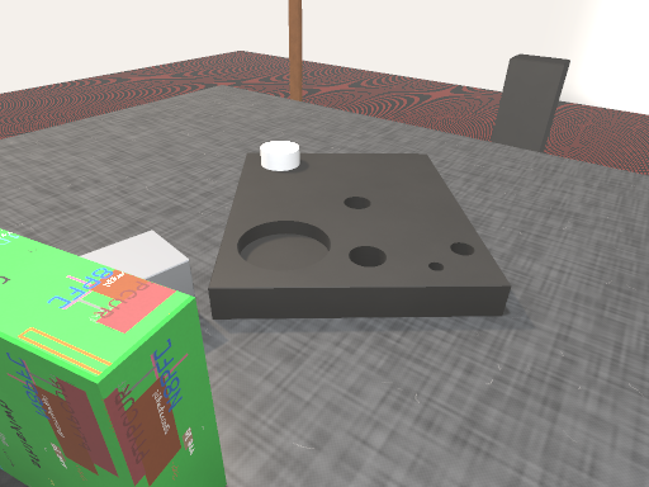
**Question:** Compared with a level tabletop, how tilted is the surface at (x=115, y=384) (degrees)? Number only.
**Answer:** 90

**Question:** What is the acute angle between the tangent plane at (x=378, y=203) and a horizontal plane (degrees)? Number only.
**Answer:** 0

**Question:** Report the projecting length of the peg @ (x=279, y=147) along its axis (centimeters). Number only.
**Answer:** 1.3

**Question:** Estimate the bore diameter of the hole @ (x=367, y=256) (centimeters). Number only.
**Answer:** 2.1

